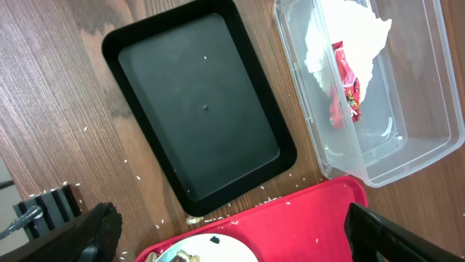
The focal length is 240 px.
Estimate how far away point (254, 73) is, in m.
0.364
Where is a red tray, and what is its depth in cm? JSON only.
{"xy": [289, 229], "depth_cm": 40.0}
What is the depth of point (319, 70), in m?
0.368
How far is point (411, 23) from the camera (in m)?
0.362
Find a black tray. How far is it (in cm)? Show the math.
Position in the image: (182, 58)
Opposite edges: (161, 14), (249, 190)
Size in the image = √((249 − 161)² + (190 − 14)²) = 197 px
Physical size ≈ 28.1 cm
Distance = focal length × physical size / size in the image = 240 × 28.1 / 197 = 34.2 cm
